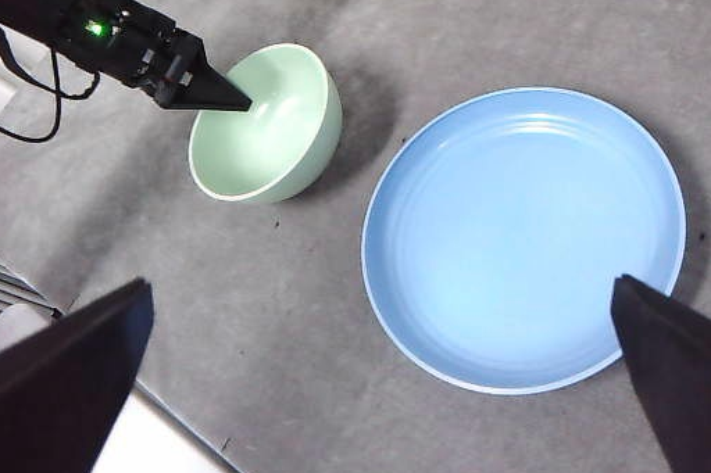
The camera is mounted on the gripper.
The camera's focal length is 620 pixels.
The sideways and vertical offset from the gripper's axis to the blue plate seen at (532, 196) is 98 millimeters right and 106 millimeters down.
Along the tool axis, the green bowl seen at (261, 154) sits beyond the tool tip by 381 millimeters.
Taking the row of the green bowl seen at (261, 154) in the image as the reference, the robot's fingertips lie below it.
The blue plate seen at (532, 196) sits 302 millimeters from the gripper's fingertips.
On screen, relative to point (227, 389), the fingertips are higher.
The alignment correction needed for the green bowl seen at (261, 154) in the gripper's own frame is 100 millimeters left and 123 millimeters down.
